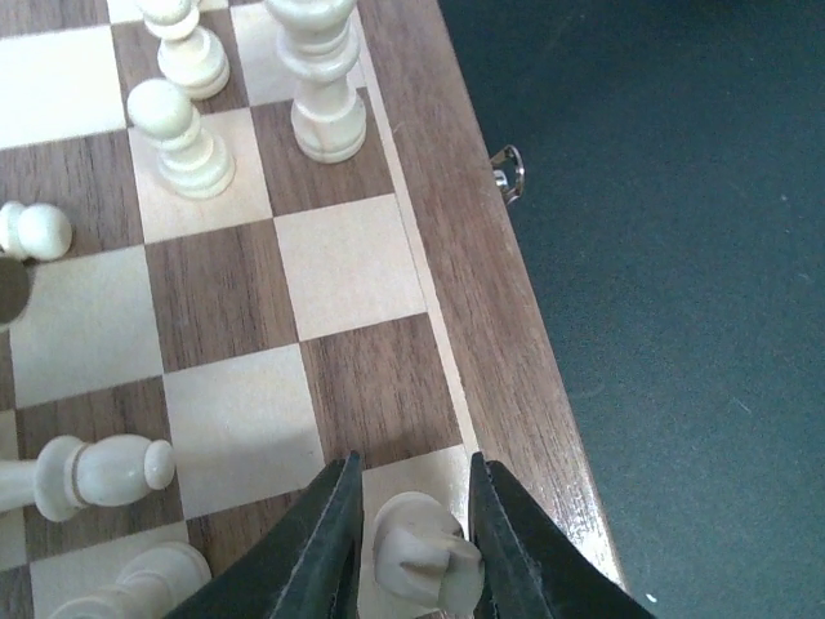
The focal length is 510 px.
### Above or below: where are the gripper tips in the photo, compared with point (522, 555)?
above

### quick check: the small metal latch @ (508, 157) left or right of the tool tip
right

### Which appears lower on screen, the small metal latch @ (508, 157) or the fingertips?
the fingertips

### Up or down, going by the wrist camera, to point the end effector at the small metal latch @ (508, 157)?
up

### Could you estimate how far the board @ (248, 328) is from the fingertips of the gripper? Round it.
0.05 metres

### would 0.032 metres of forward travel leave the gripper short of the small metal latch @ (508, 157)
yes

